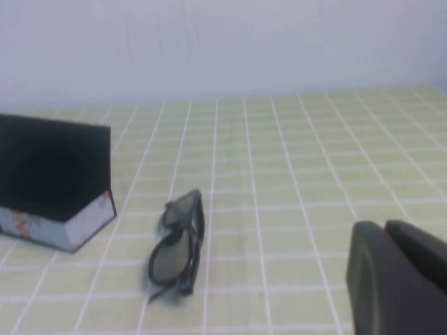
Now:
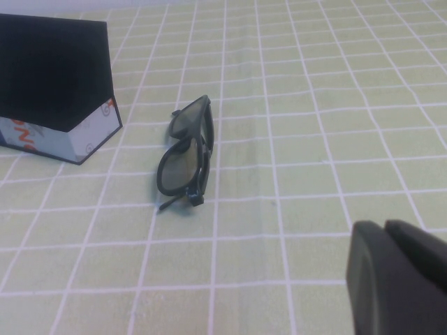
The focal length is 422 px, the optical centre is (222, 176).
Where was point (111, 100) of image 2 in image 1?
[107, 192]
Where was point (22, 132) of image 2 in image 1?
[20, 222]
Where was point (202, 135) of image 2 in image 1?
[193, 226]
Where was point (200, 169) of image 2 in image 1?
[191, 260]
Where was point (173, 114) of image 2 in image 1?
[166, 205]
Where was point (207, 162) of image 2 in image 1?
[198, 253]
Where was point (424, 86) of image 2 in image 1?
[400, 184]
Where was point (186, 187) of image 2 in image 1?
[177, 278]
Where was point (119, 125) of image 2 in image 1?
[114, 215]
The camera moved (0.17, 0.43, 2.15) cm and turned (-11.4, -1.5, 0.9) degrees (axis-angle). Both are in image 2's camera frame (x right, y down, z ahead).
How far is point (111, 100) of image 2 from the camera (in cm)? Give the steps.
In image 1: (107, 192)
Lens distortion: small
With the camera's turn undone = (107, 192) rotated by (11.4, 1.5, -0.9) degrees = (117, 109)
Disparity in y = 109 - 100 = 9 px, too small to triangulate
Depth by eye ≈ 41.6 cm
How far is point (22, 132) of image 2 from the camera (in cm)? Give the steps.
In image 1: (20, 222)
Lens distortion: small
With the camera's turn undone = (20, 222) rotated by (11.4, 1.5, -0.9) degrees = (34, 141)
Disparity in x = 34 - 22 = 12 px
Pixels from centre = 34 - 222 = -188 px
Depth = (focal length × move right - pixels from centre × move ahead) / disparity = (422 × 0.17 - (-188) × 2.15) / 12 = (71.74 - (-404.2)) / 12 = 475.94 / 12 = 39.7 cm
